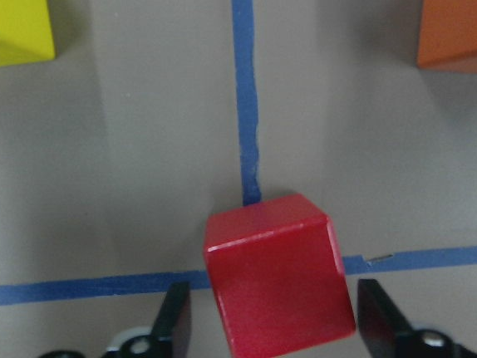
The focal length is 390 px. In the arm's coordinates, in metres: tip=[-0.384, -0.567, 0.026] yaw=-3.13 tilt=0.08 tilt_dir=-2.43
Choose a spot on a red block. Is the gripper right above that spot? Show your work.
Red block: pixel (272, 252)
Where the gripper would land: (272, 298)
Offset right in the picture ≈ -0.002 m
Offset up in the picture ≈ 0.024 m
Picture right, in the arm's axes = (cos(yaw), sin(yaw)) = (cos(-3.13), sin(-3.13)) = (-1.000, -0.012)
Picture up, in the arm's axes = (-sin(yaw), cos(yaw)) = (0.012, -1.000)
Move = offset right × picture right + offset up × picture up = -0.002 × (-1.000, -0.012) + 0.024 × (0.012, -1.000) = (0.002, -0.024) m
Goal = tip + move = (-0.384, -0.567) + (0.002, -0.024) = (-0.382, -0.591) m
Length of the move = √(0.002² + (-0.024)²) = 0.024 m
Lined up (within 0.02 m)? 0.024 ≥ 0.02, so no
